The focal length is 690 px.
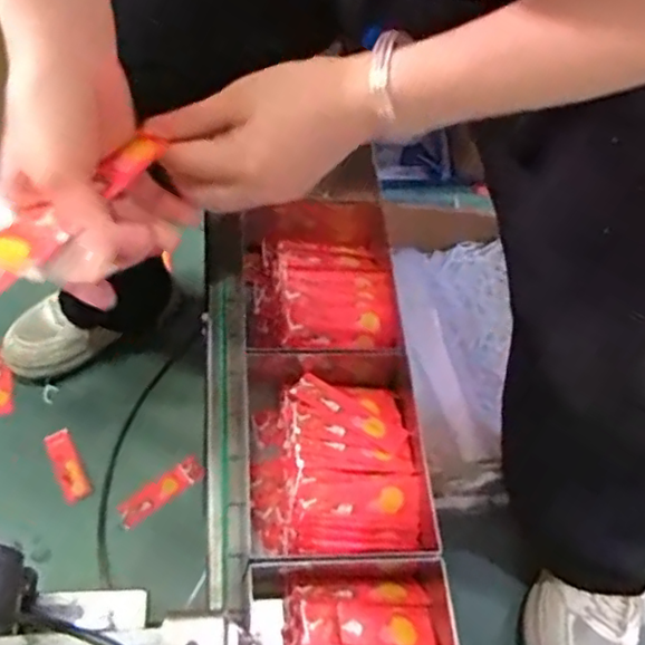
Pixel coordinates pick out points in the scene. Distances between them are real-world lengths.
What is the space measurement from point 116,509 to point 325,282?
0.429m

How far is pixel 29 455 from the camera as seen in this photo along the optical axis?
2.798 feet

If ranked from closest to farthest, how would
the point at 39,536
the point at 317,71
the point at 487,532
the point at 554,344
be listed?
the point at 317,71 < the point at 554,344 < the point at 39,536 < the point at 487,532

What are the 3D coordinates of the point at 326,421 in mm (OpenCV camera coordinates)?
(2, 74, 534)

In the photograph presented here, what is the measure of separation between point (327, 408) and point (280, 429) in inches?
2.44

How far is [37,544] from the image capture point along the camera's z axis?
0.807 m

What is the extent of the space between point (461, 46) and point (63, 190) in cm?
21.1

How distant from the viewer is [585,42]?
0.318 meters

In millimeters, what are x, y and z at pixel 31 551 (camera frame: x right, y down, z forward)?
(-341, 267, 805)

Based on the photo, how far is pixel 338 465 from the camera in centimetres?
51.6

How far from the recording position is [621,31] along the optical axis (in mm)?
309

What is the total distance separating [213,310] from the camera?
650mm

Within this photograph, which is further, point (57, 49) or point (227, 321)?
point (227, 321)

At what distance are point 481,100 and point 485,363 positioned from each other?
1.950 feet

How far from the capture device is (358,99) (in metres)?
0.352

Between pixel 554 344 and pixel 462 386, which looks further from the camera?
pixel 462 386

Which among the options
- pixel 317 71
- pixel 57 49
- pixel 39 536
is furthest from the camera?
pixel 39 536

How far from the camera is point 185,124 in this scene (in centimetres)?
37.5

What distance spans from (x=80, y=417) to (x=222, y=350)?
0.353m

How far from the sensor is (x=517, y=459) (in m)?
0.709

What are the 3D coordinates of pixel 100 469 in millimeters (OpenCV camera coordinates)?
(-276, 181, 853)

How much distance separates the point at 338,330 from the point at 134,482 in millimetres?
413

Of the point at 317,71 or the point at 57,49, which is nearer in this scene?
the point at 57,49
